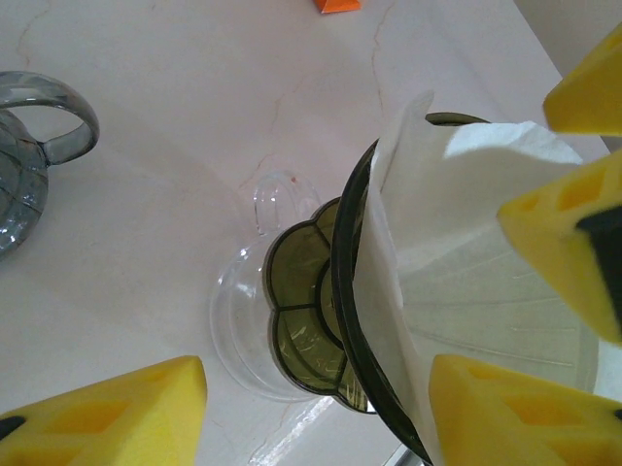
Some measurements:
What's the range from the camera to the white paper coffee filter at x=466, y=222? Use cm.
About 14.0 centimeters
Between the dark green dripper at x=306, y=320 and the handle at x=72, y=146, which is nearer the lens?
The dark green dripper
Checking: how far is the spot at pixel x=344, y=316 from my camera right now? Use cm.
About 8.9 centimeters
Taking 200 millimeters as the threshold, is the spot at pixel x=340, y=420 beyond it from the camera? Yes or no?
Yes
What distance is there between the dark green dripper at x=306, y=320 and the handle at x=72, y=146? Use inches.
About 6.1 inches
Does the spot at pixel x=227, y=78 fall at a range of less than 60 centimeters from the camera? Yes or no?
Yes
